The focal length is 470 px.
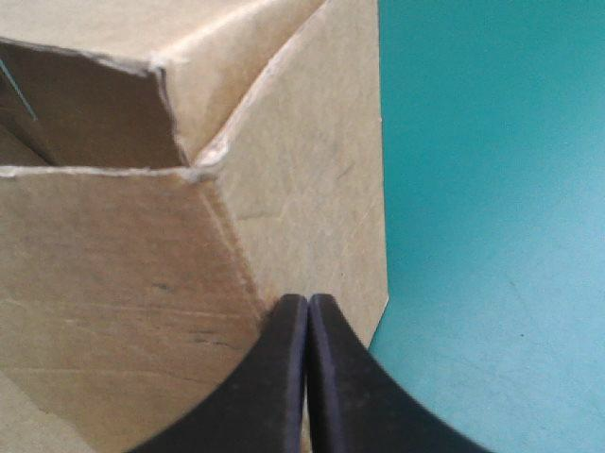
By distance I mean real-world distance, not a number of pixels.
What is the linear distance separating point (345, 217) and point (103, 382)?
9.6 centimetres

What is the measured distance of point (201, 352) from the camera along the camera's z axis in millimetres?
124

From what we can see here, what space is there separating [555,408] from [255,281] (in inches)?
7.20

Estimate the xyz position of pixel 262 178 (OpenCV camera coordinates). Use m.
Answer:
(-0.009, -0.006, 0.103)

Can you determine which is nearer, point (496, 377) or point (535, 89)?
point (496, 377)

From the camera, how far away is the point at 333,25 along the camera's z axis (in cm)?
12.7

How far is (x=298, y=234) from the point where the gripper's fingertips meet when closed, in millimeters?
25

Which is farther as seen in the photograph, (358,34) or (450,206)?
(450,206)

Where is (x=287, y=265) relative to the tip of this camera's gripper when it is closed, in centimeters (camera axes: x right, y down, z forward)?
(-0.5, -1.6, 0.1)

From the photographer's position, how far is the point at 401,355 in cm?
24.2

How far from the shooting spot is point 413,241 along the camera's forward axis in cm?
27.4

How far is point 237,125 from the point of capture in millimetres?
92

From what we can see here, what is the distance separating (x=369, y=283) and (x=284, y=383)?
0.472 feet

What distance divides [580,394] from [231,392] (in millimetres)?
205

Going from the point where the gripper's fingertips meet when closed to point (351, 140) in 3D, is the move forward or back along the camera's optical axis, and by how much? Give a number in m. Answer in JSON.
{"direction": "forward", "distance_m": 0.036}

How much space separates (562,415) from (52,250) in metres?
0.221

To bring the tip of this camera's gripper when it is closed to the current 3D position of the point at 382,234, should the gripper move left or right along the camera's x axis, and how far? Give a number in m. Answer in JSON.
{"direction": "right", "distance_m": 0.038}

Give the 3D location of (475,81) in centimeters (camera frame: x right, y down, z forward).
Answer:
(12.0, -8.6, 32.6)

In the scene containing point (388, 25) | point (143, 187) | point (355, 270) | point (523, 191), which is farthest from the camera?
point (388, 25)

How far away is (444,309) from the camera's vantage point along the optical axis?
0.818 ft

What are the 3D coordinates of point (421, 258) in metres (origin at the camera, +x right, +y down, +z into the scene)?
(0.068, 0.031, 0.268)

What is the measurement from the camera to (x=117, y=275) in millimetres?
109

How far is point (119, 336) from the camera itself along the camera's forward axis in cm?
12.8

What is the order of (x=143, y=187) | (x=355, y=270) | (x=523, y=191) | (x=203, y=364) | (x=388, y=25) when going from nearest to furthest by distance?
(x=143, y=187) < (x=203, y=364) < (x=355, y=270) < (x=523, y=191) < (x=388, y=25)

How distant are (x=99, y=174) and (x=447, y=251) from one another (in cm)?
21.7

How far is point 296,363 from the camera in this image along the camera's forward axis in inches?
3.38

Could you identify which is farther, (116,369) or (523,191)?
(523,191)
